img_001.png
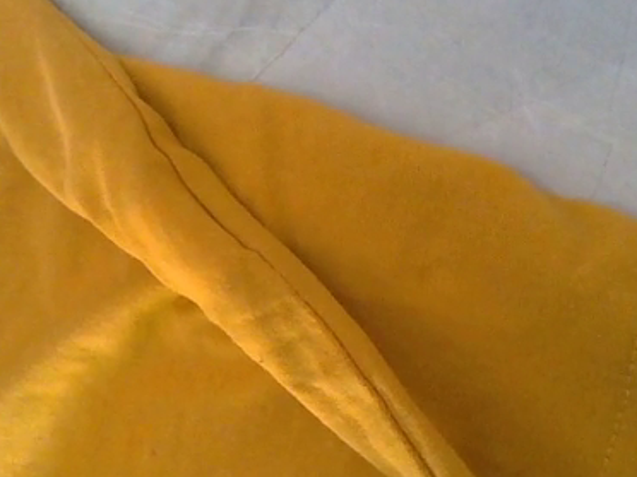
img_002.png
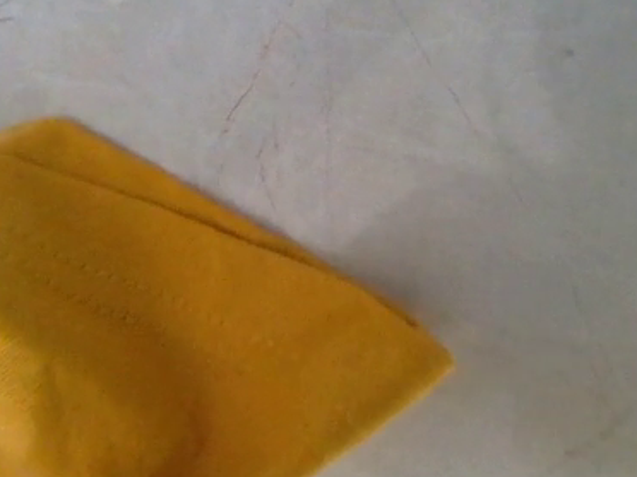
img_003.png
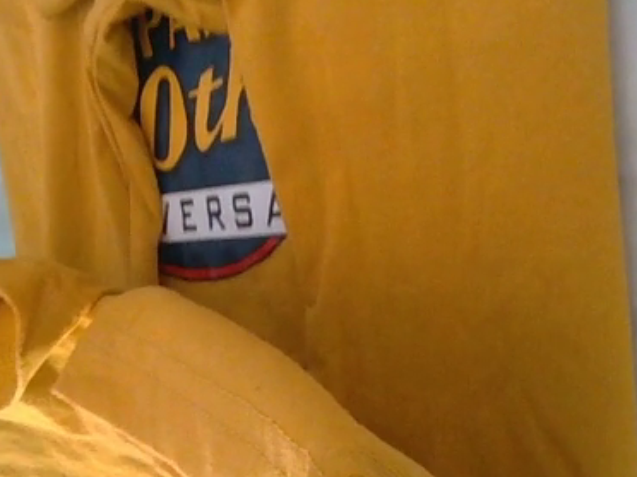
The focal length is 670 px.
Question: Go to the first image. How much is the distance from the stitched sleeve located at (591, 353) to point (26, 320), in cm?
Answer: 15.4 cm.

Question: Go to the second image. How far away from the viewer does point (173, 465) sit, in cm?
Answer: 11.3 cm.

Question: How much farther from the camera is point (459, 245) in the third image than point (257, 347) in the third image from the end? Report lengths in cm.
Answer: 3.1 cm.

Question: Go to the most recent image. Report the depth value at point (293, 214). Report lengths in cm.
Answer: 20.6 cm.

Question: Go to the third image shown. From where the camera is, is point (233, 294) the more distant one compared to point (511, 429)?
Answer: Yes.

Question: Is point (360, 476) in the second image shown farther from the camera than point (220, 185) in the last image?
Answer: No.

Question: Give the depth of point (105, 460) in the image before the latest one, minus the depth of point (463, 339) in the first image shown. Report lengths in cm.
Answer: -2.5 cm.

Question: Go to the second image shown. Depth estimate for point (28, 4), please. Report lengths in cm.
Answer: 11.6 cm.

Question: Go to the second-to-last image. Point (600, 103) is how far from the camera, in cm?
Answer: 8.6 cm.

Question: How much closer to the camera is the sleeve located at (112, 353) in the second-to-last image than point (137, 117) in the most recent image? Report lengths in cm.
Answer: 14.6 cm.

